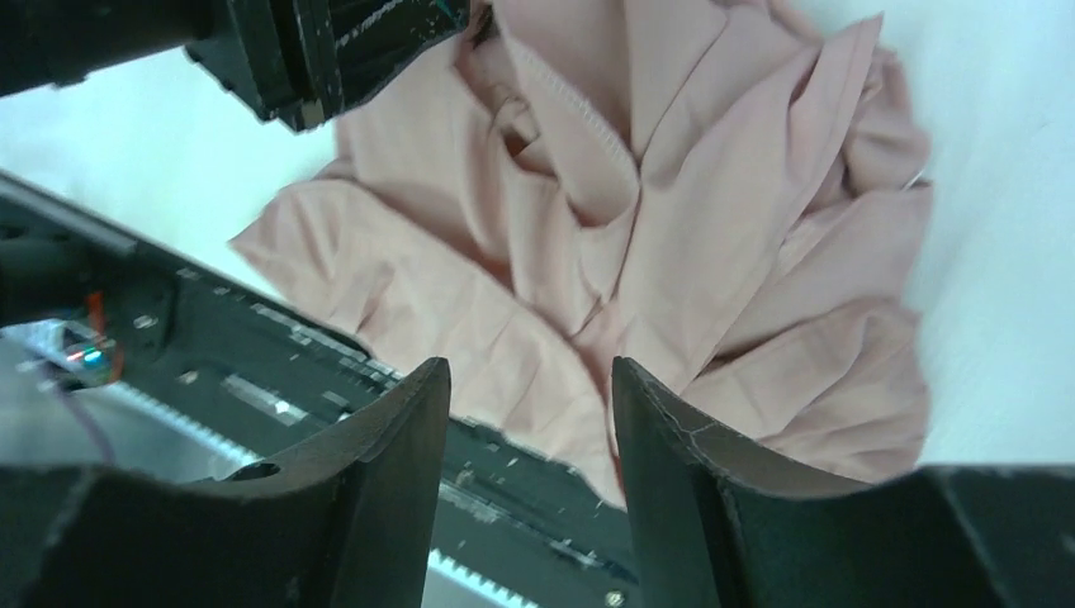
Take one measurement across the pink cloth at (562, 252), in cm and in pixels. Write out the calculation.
Physical size ≈ 38.1 cm
Endpoints: (241, 252), (915, 252)
Apparent size = 915 - 241 = 674 px
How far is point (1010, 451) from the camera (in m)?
0.28
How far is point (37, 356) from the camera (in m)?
0.46
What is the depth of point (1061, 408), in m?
0.28
